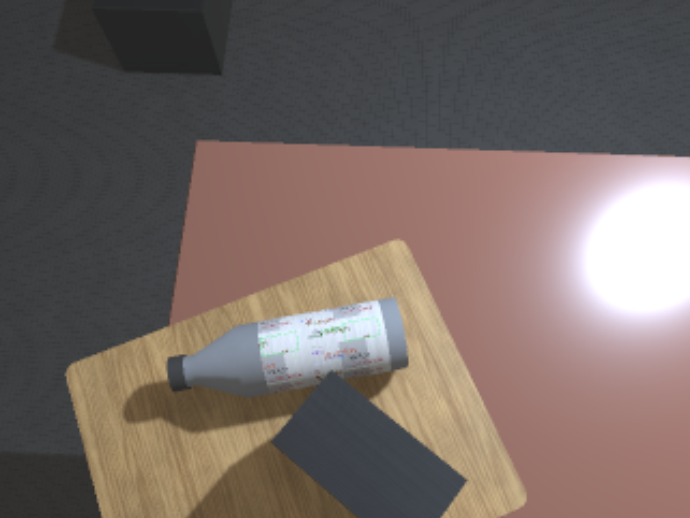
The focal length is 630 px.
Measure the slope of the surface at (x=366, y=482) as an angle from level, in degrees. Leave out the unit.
0

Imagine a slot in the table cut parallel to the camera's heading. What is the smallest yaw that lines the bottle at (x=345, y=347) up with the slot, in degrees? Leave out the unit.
83

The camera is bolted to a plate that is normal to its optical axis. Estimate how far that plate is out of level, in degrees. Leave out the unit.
23

